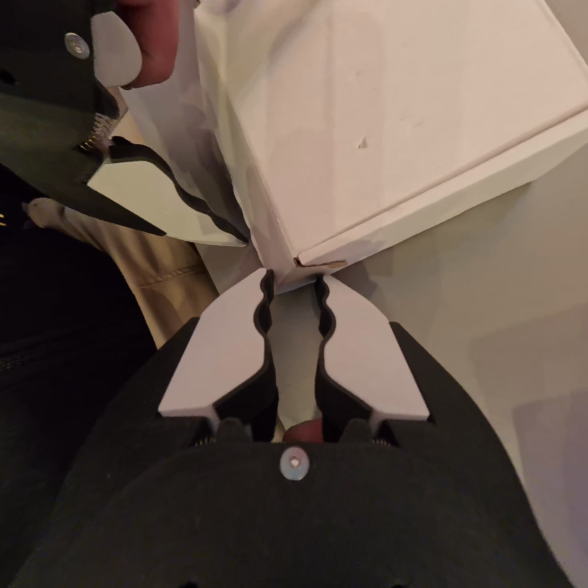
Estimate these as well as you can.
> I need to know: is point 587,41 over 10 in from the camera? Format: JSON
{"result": false}
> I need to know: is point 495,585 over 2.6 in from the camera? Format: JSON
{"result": false}
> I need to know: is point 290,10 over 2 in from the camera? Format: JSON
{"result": true}
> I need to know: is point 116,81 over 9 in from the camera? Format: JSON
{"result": false}
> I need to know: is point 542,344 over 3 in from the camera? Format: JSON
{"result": true}
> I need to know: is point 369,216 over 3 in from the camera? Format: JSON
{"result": true}
